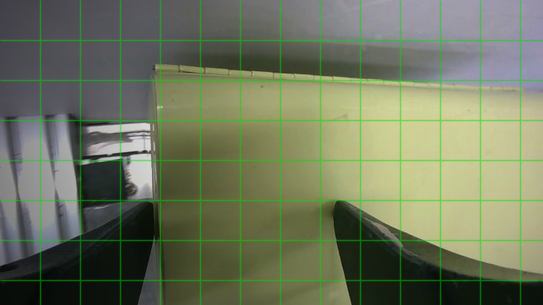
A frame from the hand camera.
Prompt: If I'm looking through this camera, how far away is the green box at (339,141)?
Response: about 5.6 inches

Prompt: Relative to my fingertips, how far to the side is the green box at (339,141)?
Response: right by 1.8 inches

